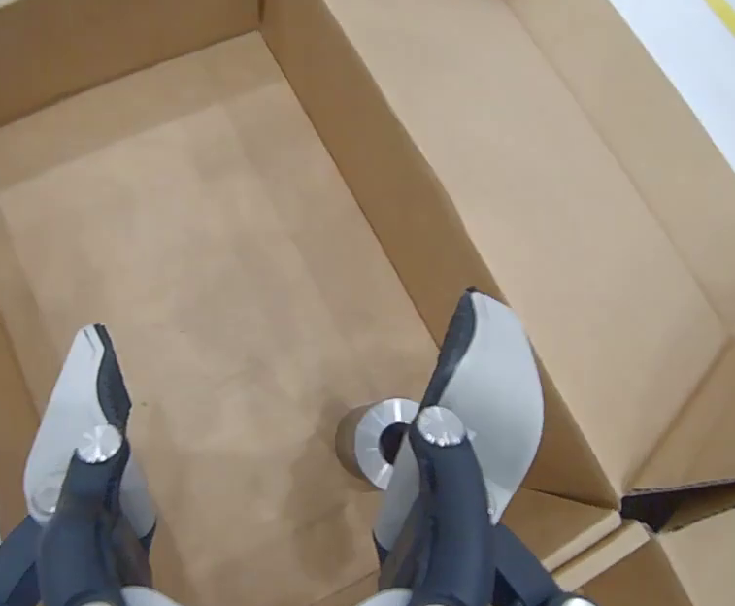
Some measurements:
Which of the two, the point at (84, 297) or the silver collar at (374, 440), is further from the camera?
The point at (84, 297).
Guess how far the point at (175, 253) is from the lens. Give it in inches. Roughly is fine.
Roughly 9 in.
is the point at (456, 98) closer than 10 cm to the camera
No.
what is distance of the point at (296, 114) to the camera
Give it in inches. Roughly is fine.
Roughly 11 in.
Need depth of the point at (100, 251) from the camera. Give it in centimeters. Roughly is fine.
Roughly 23 cm.
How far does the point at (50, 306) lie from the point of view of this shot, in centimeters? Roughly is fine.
Roughly 22 cm.
